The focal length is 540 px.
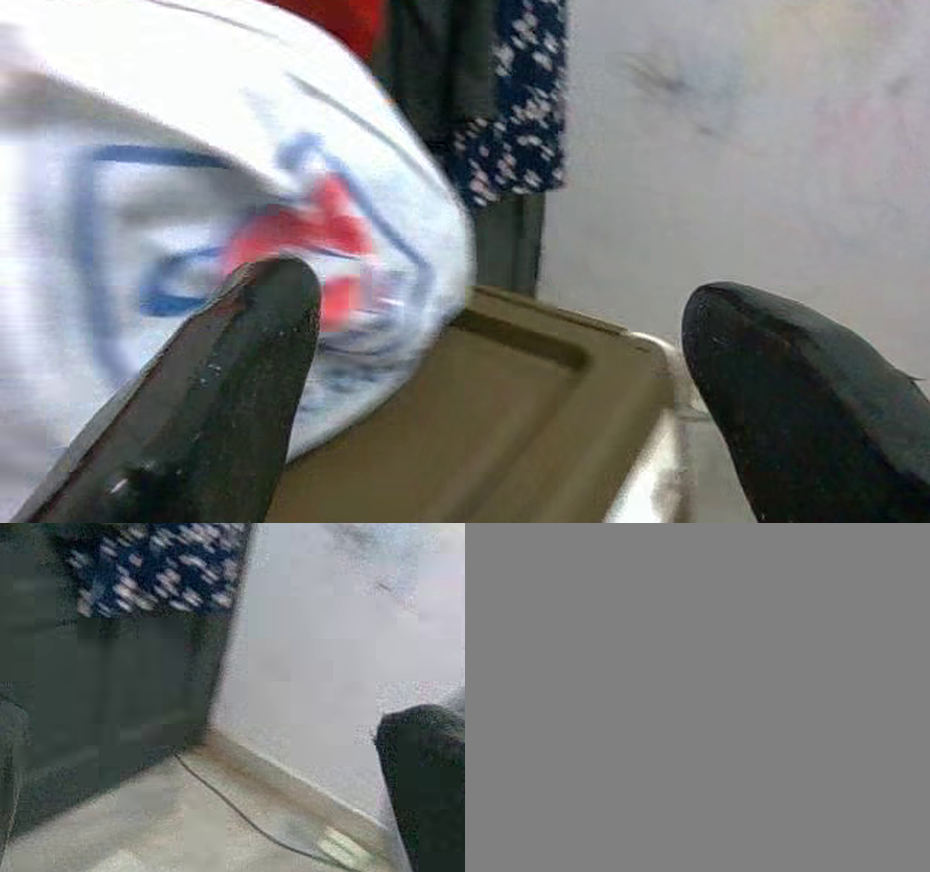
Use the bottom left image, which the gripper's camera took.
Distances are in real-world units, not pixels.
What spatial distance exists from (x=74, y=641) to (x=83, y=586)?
0.132 metres

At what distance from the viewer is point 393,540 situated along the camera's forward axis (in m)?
1.185

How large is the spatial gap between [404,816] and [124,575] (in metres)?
0.944

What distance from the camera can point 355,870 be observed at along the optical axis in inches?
49.84

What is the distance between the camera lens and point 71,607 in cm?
99.4

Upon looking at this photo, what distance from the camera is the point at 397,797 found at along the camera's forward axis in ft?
0.326

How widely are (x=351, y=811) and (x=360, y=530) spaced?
657mm

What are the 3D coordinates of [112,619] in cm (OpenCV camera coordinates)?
(-25.1, -16.2, 109.4)

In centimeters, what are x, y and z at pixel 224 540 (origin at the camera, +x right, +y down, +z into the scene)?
(-1.9, -31.7, 109.4)

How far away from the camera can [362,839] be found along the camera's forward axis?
1.349 m

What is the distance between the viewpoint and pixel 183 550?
42.09 inches

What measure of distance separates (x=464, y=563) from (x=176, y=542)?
568 millimetres

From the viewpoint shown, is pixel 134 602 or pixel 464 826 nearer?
pixel 464 826

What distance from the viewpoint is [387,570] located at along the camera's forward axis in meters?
1.205

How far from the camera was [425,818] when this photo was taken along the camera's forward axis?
9.0 centimetres

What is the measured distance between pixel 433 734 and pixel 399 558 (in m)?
1.180

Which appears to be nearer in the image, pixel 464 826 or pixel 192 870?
pixel 464 826

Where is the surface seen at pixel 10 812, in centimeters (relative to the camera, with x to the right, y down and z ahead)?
(-3.7, 1.9, 8.4)

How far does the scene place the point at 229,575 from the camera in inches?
44.89

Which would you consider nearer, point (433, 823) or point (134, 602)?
point (433, 823)

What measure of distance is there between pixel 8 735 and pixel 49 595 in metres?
0.933
